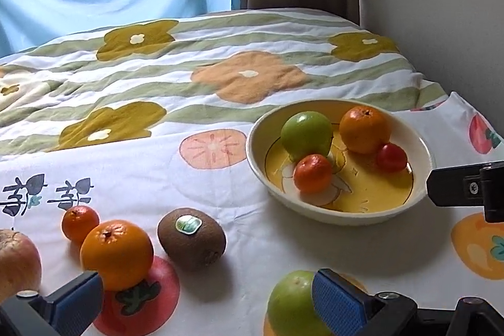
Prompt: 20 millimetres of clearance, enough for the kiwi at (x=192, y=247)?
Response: no

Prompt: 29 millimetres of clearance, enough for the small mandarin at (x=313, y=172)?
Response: no

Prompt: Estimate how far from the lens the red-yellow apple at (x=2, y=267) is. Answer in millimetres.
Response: 272 millimetres

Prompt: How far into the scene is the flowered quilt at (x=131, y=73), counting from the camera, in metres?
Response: 1.051 metres

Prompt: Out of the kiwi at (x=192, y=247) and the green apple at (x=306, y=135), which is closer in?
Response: the kiwi

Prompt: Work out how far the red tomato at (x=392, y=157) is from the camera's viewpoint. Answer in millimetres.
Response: 373 millimetres

